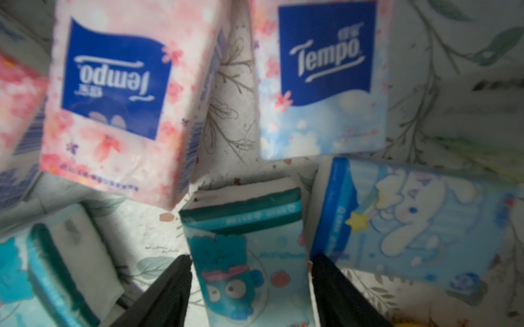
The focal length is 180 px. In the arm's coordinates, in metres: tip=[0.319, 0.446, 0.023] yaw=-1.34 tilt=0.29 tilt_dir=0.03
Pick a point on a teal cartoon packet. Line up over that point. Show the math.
Teal cartoon packet: pixel (247, 282)
Spot straight below the gripper: (255, 264)
Gap right in the picture ≈ -0.004 m
Gap up in the picture ≈ 0.003 m
Picture right, in the arm's axes = (cos(yaw), sin(yaw)) = (cos(-1.34), sin(-1.34)) = (0.229, -0.973)
Picture up, in the arm's axes = (-sin(yaw), cos(yaw)) = (0.973, 0.229)
Move = gap right * picture right + gap up * picture up = -0.004 * (0.229, -0.973) + 0.003 * (0.973, 0.229) = (0.002, 0.005) m
Goal = tip + move = (0.319, 0.446) + (0.002, 0.005) = (0.321, 0.451) m
Length of the move = sqrt(0.002^2 + 0.005^2) = 0.005 m
Lined up already (within 0.02 m)? 0.005 < 0.02, so yes
